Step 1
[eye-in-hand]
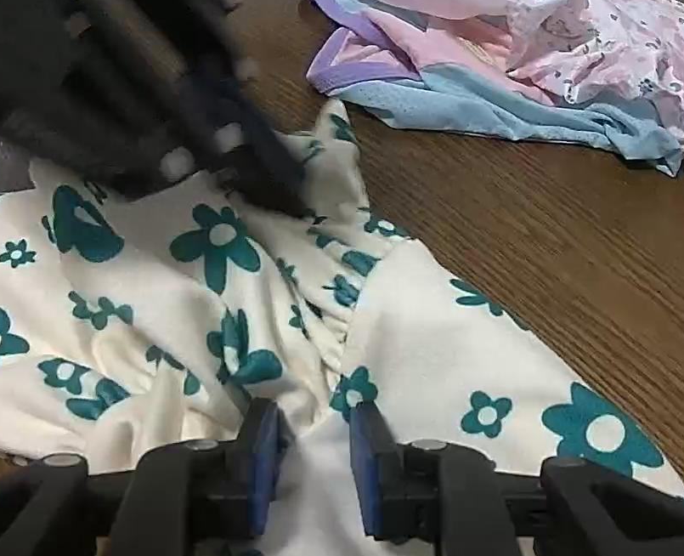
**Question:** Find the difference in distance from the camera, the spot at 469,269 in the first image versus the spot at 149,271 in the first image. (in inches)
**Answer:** The additional distance from the camera to the spot at 469,269 in the first image, beyond the spot at 149,271 in the first image, is 3.1 inches.

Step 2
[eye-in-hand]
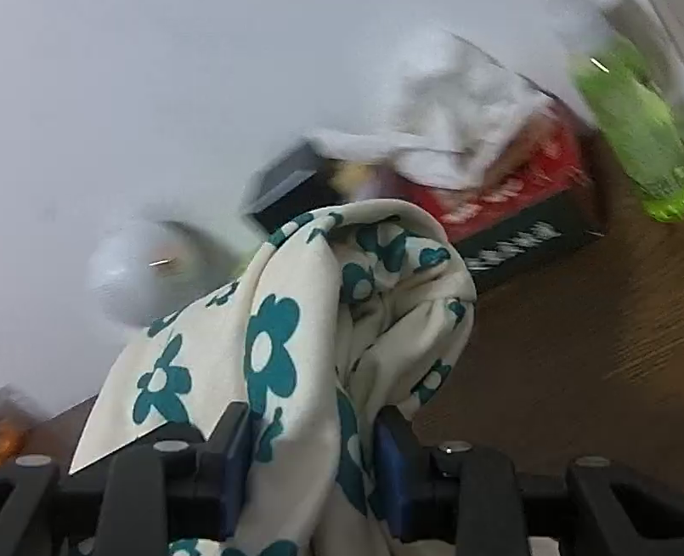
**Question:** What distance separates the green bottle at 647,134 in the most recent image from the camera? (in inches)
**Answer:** The estimated depth of the green bottle at 647,134 in the most recent image from the camera is 10.2 inches.

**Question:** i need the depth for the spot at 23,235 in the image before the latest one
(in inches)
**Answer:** The depth at the spot at 23,235 in the image before the latest one is 6.7 inches.

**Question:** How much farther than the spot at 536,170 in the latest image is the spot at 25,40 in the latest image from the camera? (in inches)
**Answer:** From the camera, the spot at 25,40 in the latest image is more distant than the spot at 536,170 in the latest image by 4.1 inches.

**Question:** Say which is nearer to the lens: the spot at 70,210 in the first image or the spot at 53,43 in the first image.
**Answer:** Comparing how far the spot at 70,210 in the first image and the spot at 53,43 in the first image are from the camera, the nearer is the spot at 53,43 in the first image.

